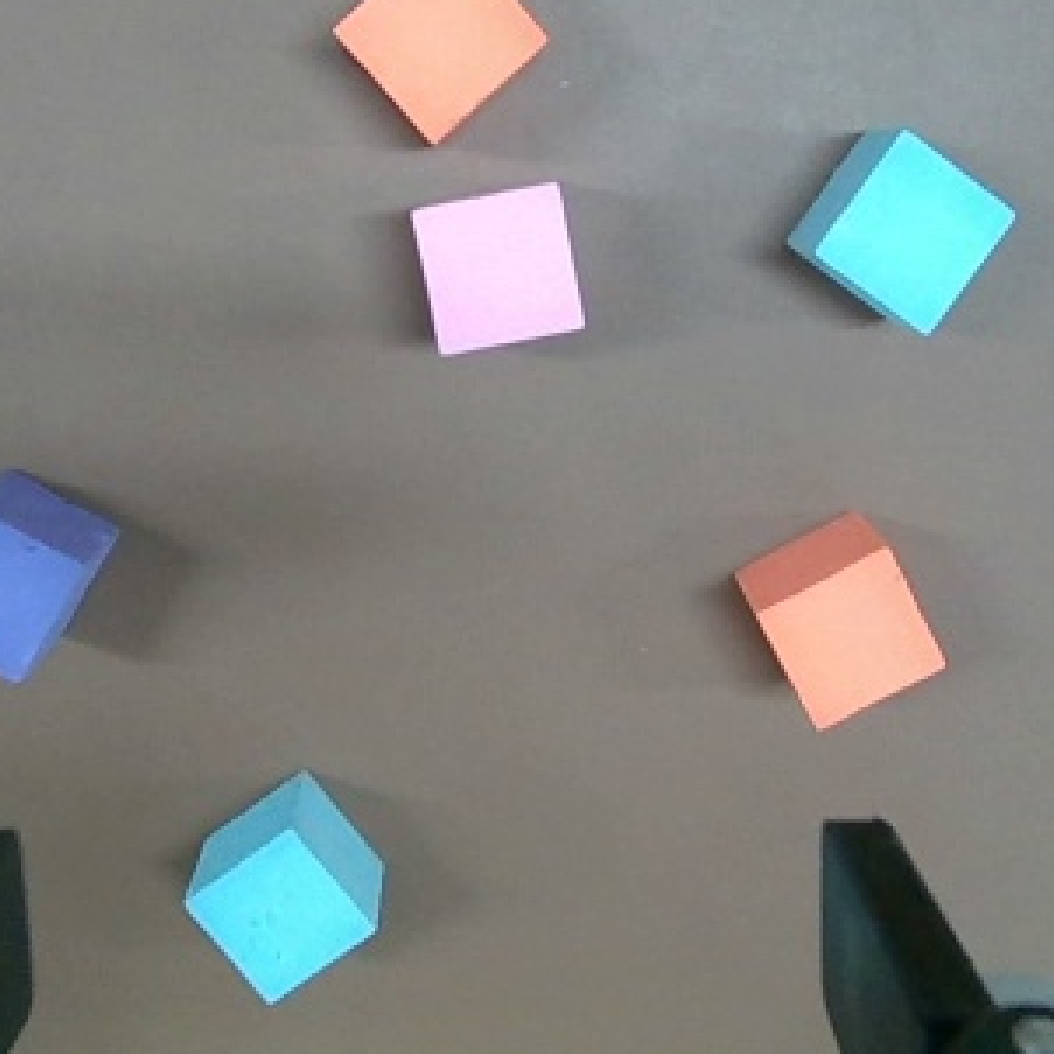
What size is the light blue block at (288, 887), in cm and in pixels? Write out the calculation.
Physical size ≈ 7.9 cm
Endpoints: (215, 940), (363, 834)
Size in pixels = √((363 - 215)² + (940 - 834)²) = 182 px
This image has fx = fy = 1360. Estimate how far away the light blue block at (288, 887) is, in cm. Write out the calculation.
Depth = focal length · physical size / size in pixels = 1360 · 7.9 / 182 = 59.0 cm
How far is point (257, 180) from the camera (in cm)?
58.9
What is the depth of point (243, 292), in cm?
59.6
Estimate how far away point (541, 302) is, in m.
0.536
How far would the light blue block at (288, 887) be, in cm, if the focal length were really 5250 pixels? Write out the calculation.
Depth = focal length · physical size / size in pixels = 5250 · 7.9 / 182 = 227.9 cm
